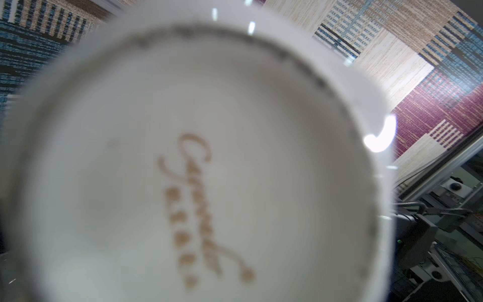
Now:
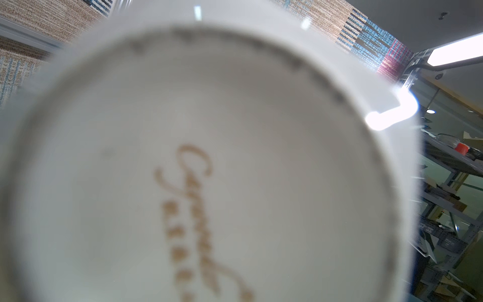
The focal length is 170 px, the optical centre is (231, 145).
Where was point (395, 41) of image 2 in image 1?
out of view
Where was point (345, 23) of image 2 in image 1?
[443, 27]
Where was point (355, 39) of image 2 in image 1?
[453, 48]
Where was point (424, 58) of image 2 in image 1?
out of view
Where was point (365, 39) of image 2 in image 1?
[468, 49]
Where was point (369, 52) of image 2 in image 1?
[470, 65]
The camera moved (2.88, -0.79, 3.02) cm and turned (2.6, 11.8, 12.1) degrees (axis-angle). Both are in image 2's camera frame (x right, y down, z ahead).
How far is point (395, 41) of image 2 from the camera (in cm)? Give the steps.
Same point in image 1: out of view, so can't triangulate
Depth by eye ≈ 62.2 cm
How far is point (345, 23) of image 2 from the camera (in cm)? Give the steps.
Same point in image 1: (443, 27)
Lens distortion: small, but non-square pixels can throw off triangulation
Depth by eye ≈ 60.5 cm
